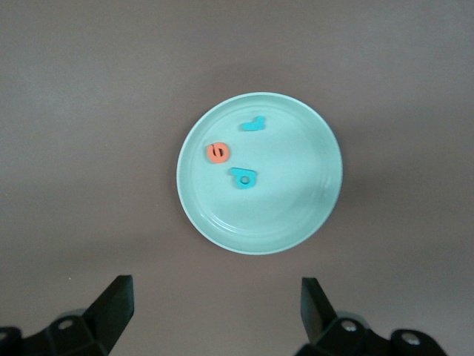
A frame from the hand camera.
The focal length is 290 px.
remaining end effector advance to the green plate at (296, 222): 209 mm.
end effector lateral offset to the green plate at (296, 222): Right by 88 mm.
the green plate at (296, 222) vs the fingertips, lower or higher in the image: Higher.
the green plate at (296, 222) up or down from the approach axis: Down.
